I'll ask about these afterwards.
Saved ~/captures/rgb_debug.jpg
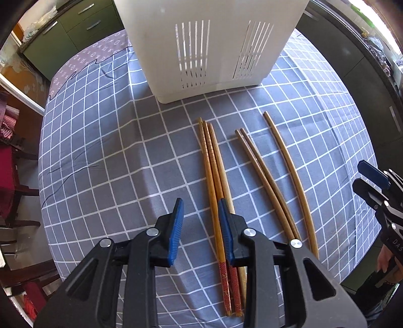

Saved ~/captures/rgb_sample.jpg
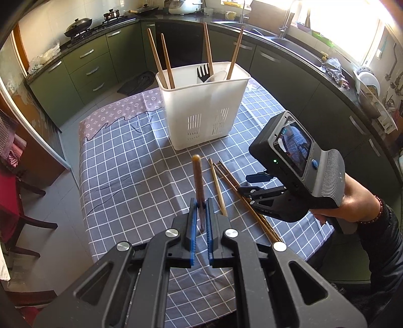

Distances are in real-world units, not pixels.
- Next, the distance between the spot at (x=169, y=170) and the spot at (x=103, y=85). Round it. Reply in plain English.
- Roughly 167 centimetres.
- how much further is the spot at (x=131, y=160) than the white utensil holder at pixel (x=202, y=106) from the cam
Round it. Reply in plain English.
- Close to 8 centimetres.
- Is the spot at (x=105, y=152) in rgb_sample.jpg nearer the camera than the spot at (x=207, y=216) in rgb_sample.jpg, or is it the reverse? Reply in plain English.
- The spot at (x=207, y=216) in rgb_sample.jpg, by the look of it.
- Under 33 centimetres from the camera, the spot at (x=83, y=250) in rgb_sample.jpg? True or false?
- False.
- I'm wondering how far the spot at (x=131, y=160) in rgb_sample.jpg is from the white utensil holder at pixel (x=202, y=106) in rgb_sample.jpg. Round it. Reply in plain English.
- About 19 centimetres, straight-line.
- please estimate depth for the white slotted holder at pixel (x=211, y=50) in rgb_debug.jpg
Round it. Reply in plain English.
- Somewhere near 10 centimetres.
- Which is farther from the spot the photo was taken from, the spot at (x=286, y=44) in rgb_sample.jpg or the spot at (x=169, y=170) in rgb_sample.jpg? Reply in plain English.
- That would be the spot at (x=286, y=44) in rgb_sample.jpg.
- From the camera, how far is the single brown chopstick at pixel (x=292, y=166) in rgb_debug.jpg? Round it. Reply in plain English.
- Roughly 15 centimetres from the viewpoint.
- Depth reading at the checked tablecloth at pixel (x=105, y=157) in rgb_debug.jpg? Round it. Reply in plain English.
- About 15 centimetres.
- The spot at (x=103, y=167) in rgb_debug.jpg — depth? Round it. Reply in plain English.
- Maybe 15 centimetres.
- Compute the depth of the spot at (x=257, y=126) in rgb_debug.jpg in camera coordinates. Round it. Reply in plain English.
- Looks like 16 centimetres.
